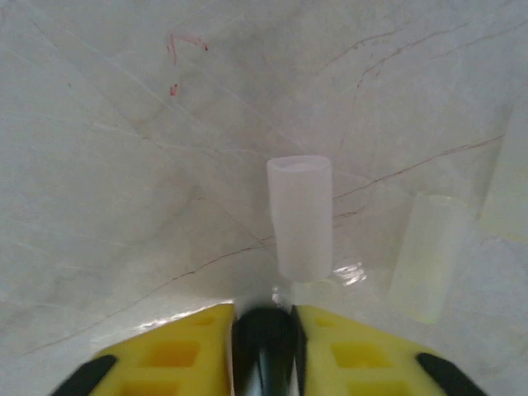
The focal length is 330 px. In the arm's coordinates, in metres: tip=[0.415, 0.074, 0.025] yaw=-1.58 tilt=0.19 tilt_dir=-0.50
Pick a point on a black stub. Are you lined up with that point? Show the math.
Black stub: pixel (264, 350)
Spot straight below the gripper: (265, 321)
Error right in the image ≈ -0.001 m
Error up in the image ≈ -0.001 m
Image right, in the arm's axes = (cos(yaw), sin(yaw)) = (cos(-1.58), sin(-1.58)) = (-0.009, -1.000)
Image up, in the arm's axes = (-sin(yaw), cos(yaw)) = (1.000, -0.009)
Move = error right * image right + error up * image up = -0.001 * (-0.009, -1.000) + (-0.001) * (1.000, -0.009) = (-0.001, 0.001) m
Target = tip + move = (0.415, 0.074) + (-0.001, 0.001) = (0.414, 0.075) m
Length of the move = sqrt((-0.001)^2 + 0.001^2) = 0.001 m
Lined up (within 0.02 m)? 0.001 < 0.02, so yes
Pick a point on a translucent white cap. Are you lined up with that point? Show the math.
Translucent white cap: pixel (299, 216)
Spot straight below the gripper: (265, 321)
Error right in the image ≈ 0.012 m
Error up in the image ≈ 0.029 m
Image right, in the arm's axes = (cos(yaw), sin(yaw)) = (cos(-1.58), sin(-1.58)) = (-0.009, -1.000)
Image up, in the arm's axes = (-sin(yaw), cos(yaw)) = (1.000, -0.009)
Move = error right * image right + error up * image up = 0.012 * (-0.009, -1.000) + 0.029 * (1.000, -0.009) = (0.029, -0.012) m
Target = tip + move = (0.415, 0.074) + (0.029, -0.012) = (0.444, 0.062) m
Length of the move = sqrt(0.029^2 + (-0.012)^2) = 0.031 m
Lined up (within 0.02 m)? 0.031 >= 0.02, so no
